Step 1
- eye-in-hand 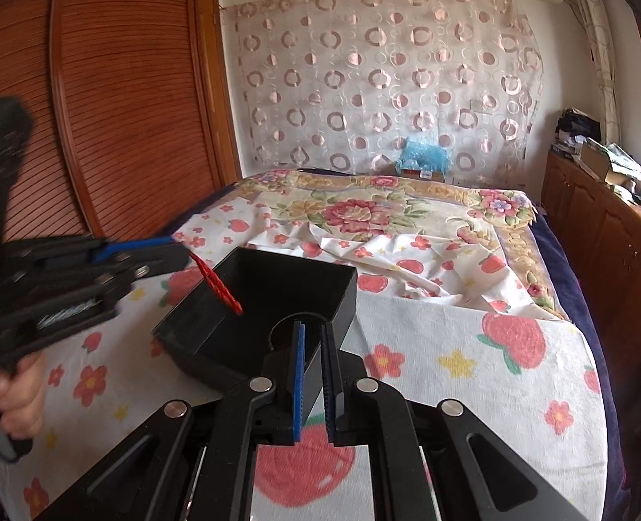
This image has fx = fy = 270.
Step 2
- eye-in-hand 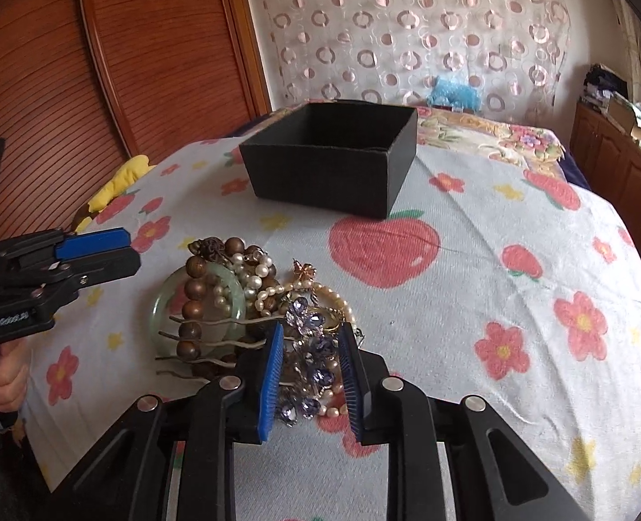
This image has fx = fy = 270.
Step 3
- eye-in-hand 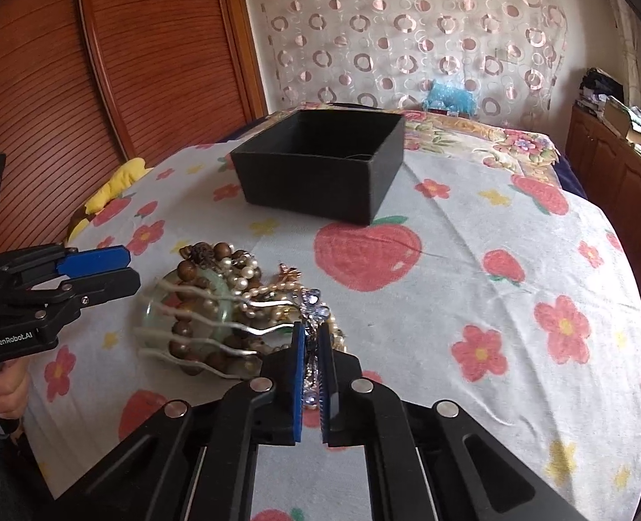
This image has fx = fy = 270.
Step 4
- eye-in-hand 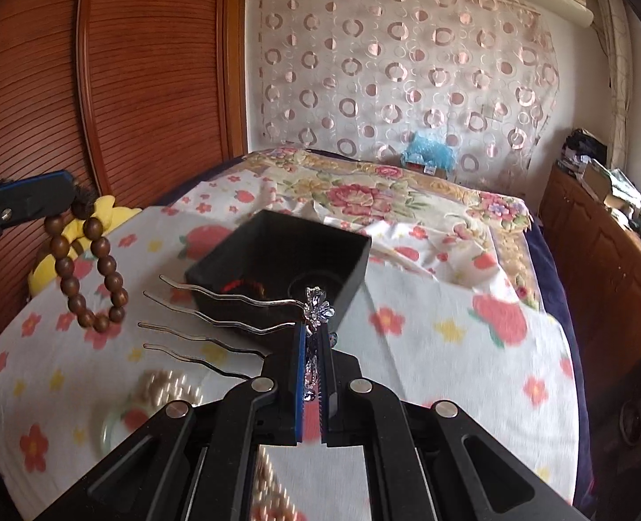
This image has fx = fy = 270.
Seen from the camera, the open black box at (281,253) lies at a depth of 0.307 m.
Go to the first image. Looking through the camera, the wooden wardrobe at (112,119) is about 0.652 m away.
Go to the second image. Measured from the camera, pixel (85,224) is 0.454 m away.
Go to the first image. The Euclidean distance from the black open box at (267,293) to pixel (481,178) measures 1.940 m.
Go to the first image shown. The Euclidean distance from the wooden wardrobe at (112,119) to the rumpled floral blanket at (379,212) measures 1.075 m.
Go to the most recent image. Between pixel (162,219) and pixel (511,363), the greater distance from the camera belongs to pixel (162,219).
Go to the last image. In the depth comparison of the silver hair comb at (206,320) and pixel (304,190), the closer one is the silver hair comb at (206,320).
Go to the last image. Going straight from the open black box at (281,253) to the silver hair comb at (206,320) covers 0.113 m.
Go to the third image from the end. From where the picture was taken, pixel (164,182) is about 0.334 m away.
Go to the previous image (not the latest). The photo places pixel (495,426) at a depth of 0.099 m.
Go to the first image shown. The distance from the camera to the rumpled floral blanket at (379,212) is 1.049 m.
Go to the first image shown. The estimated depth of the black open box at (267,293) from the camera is 0.271 m.
